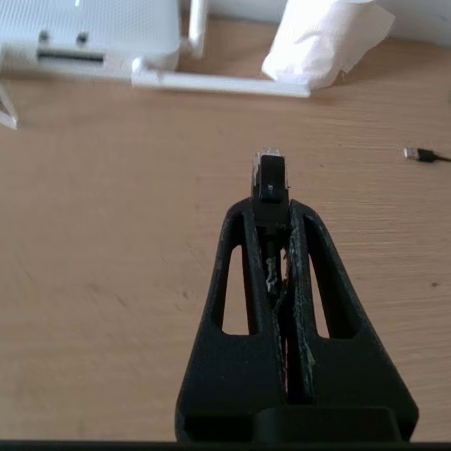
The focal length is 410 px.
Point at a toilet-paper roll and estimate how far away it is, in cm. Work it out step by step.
Pixel: (331, 29)
Edges: (281, 23), (363, 55)
Size in the image = √((363 - 281)² + (55 - 23)²) = 88 px
Actual size ≈ 8.4 cm
Distance = focal length · actual size / size in the image = 410 · 8.4 / 88 = 39.1 cm
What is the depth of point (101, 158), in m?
0.334
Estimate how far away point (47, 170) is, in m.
0.321
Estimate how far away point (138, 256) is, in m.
0.294
